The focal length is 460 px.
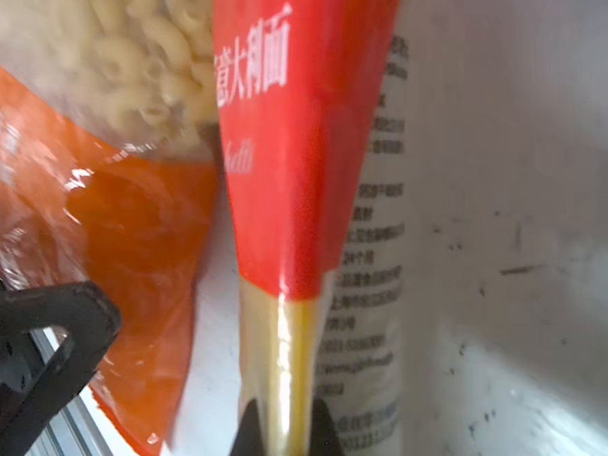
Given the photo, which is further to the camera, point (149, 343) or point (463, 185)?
point (149, 343)

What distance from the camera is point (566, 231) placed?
0.397 ft

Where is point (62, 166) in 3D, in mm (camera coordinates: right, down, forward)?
(-96, -23, 178)

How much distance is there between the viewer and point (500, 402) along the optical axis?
0.137 meters

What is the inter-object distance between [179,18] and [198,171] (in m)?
0.056

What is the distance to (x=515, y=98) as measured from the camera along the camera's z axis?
0.124 metres

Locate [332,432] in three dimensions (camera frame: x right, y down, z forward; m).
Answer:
(0.005, 0.034, 0.089)

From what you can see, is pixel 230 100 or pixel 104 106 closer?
pixel 230 100

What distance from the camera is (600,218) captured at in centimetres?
11.6

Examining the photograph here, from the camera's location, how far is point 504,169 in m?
0.129

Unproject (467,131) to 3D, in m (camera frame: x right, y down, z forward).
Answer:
(0.047, -0.027, 0.134)

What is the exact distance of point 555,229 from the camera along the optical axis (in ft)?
0.403

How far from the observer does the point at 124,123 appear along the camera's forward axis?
0.167 metres

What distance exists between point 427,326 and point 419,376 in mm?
15

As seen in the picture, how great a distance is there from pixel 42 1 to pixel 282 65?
0.152 m

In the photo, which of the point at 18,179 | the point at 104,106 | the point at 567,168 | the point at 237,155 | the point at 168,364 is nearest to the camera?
the point at 237,155

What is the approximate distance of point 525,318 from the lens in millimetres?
130

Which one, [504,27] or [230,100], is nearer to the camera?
[230,100]

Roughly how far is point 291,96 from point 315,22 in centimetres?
1.2

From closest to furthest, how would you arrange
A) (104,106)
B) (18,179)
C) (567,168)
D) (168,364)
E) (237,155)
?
(237,155) → (567,168) → (104,106) → (18,179) → (168,364)

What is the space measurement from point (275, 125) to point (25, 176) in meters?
0.159

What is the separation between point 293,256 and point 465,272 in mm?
78

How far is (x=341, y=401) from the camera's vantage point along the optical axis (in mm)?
100
